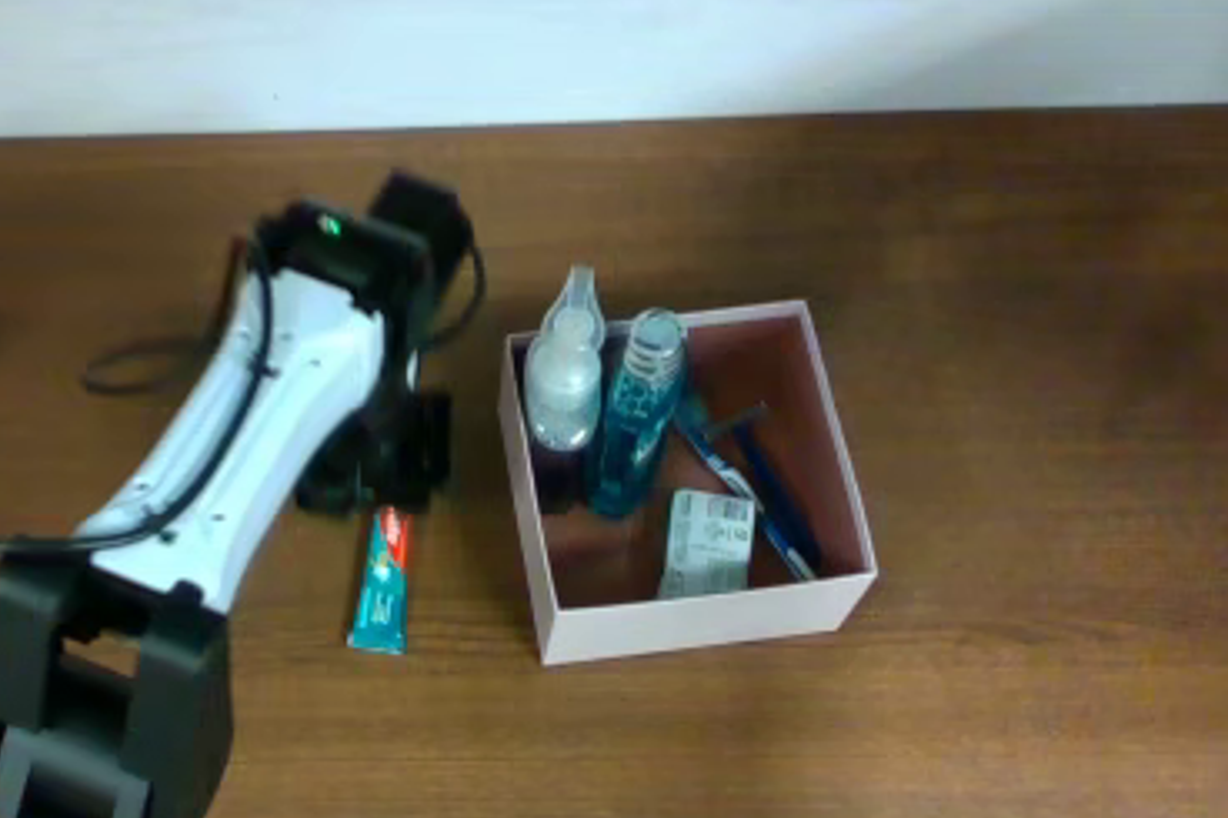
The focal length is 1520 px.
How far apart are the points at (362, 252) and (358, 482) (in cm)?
18.8
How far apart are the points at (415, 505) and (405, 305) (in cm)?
18.6
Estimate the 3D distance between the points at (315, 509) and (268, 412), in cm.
23.6
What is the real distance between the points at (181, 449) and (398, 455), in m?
0.238
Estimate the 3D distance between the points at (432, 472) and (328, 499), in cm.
6.0
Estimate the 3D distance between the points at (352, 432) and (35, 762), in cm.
27.5
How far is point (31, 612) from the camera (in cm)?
57.1
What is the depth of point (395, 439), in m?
0.816
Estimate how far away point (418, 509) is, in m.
0.859
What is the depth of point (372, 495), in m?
0.845
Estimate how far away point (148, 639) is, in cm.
56.2
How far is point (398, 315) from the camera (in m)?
0.699
